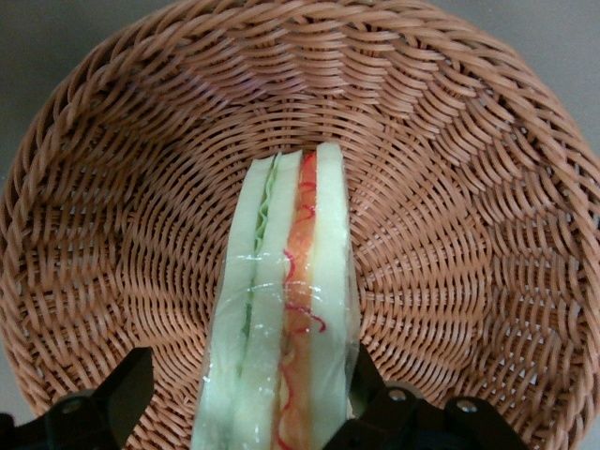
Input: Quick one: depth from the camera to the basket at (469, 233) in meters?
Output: 0.197 m.
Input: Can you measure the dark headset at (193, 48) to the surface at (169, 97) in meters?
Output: Can't see any dark headset.
